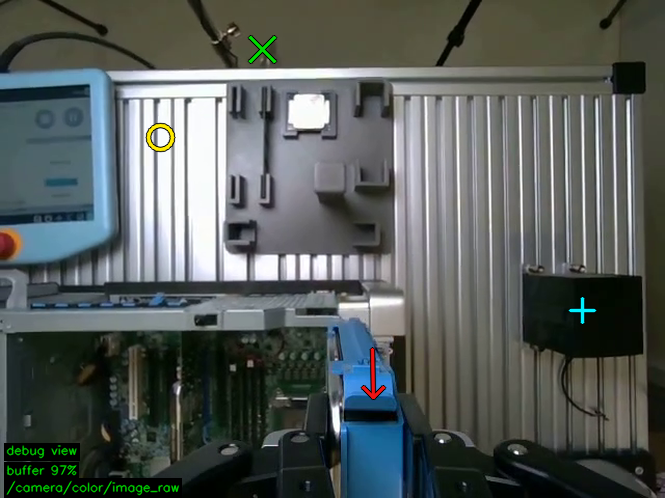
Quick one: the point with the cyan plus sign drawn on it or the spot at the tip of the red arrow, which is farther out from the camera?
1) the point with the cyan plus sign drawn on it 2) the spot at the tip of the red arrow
1
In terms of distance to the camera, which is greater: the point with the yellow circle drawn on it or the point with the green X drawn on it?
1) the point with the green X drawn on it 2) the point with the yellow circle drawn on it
1
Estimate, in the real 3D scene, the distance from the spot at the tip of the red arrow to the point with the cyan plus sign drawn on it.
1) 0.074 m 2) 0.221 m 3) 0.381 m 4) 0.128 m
3
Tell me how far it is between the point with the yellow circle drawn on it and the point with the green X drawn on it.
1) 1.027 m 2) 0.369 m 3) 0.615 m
1
